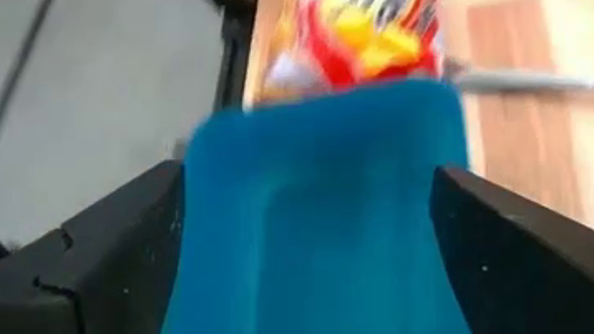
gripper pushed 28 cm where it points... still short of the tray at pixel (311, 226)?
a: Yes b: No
b
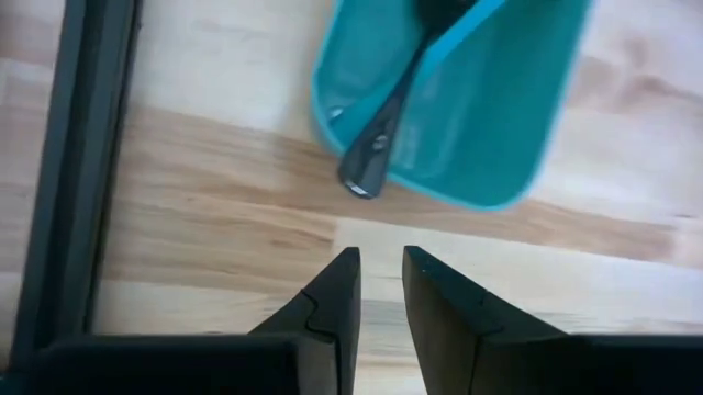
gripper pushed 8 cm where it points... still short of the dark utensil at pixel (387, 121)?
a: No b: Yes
a
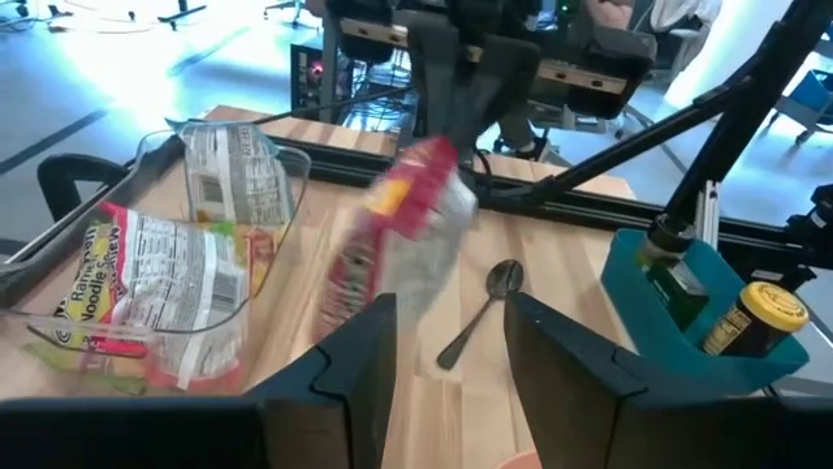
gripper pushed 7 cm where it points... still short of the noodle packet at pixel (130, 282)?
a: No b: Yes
b
